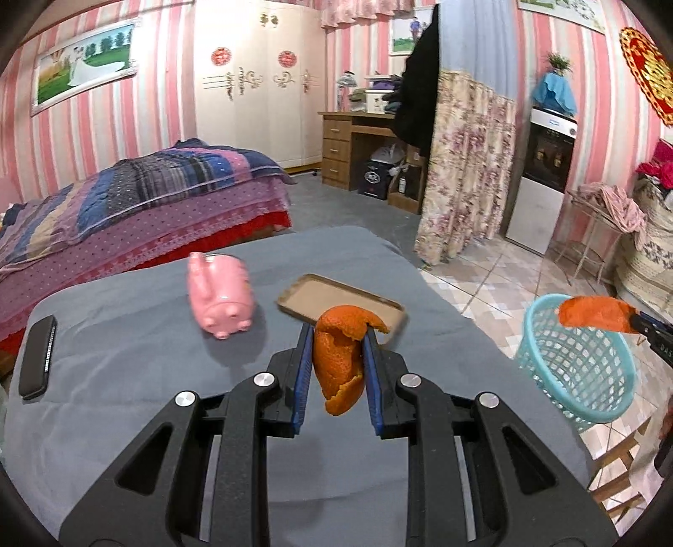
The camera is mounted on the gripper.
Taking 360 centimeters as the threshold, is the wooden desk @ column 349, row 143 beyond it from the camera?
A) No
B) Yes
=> A) No
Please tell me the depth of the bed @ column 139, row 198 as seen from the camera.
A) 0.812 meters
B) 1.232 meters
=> A) 0.812 meters
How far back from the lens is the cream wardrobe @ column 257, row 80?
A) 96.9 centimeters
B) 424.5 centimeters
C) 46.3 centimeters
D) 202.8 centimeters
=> D) 202.8 centimeters
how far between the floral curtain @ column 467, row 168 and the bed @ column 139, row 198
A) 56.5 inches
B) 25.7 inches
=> A) 56.5 inches
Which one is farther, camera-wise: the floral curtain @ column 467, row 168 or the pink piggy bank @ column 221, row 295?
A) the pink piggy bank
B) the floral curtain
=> B) the floral curtain
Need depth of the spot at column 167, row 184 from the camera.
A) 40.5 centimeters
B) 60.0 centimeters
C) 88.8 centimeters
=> C) 88.8 centimeters
